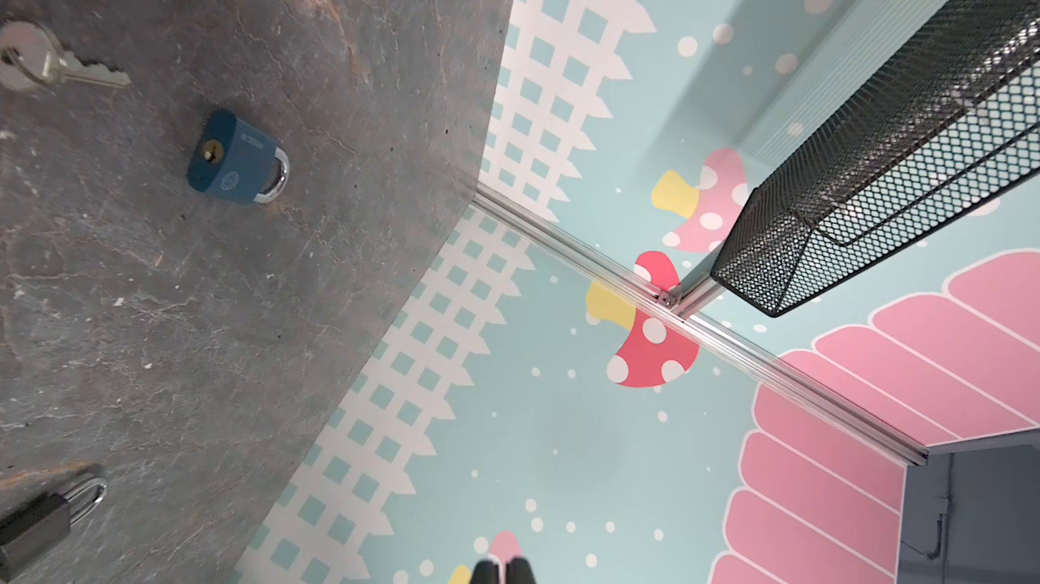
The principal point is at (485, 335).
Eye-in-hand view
Input: Relative to the camera, where is the small silver key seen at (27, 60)? Axes are x right, y down, z forward; units are cm.
Output: -14.3, -7.5, 13.8
